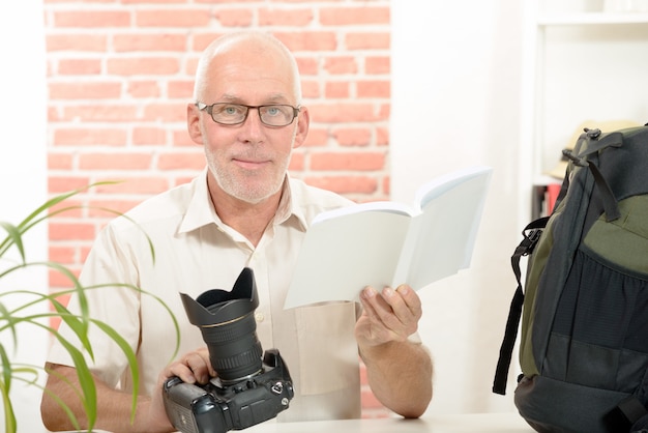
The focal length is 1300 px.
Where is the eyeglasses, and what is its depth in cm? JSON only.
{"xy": [243, 110], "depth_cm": 190.9}
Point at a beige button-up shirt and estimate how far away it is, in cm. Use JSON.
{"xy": [216, 267], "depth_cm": 193.9}
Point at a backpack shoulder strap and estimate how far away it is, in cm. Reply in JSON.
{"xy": [516, 304], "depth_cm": 166.1}
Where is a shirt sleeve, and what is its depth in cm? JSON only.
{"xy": [104, 308], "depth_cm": 188.9}
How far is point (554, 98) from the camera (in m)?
2.51
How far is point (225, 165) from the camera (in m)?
1.91
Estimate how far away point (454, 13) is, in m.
2.57
